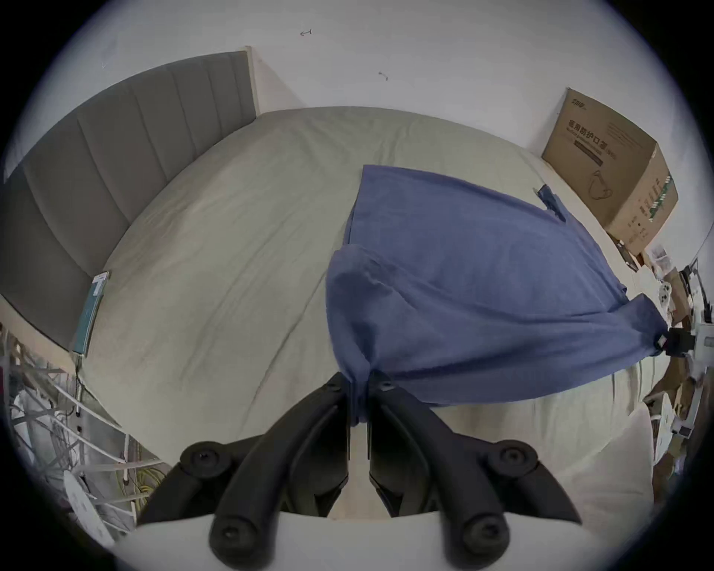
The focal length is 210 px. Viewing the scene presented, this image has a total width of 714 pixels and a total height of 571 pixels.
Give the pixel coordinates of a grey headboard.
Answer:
(115, 155)

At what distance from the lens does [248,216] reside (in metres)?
0.275

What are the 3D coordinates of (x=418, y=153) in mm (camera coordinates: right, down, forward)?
(142, -310, 417)

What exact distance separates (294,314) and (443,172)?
0.391m

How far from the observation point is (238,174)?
1.149ft

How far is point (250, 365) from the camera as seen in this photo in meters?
0.168

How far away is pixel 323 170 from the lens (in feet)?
1.136

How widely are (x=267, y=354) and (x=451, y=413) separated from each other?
0.545 feet

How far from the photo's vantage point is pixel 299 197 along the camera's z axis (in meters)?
0.299

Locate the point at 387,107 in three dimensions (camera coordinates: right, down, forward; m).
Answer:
(0.134, -0.809, 0.723)

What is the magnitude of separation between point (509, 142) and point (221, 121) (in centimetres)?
125.7

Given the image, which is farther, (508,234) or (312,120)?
(312,120)

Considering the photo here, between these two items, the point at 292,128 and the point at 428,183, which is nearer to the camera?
the point at 428,183

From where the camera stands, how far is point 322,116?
598 millimetres

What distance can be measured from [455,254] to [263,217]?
0.850 ft

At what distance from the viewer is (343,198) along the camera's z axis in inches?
11.71

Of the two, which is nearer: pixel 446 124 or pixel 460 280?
pixel 460 280

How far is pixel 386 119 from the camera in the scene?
59.3 centimetres
